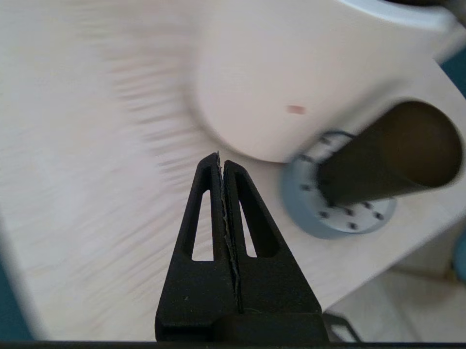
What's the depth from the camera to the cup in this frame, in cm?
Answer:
26 cm.
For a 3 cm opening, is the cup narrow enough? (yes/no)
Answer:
No.
